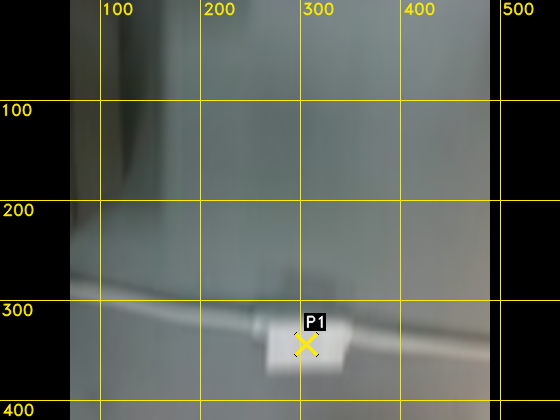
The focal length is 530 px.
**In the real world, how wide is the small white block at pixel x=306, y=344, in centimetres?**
3.3 centimeters.

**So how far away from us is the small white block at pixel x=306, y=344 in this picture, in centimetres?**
29.6 centimeters.

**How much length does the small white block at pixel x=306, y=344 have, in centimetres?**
4.9 centimeters.

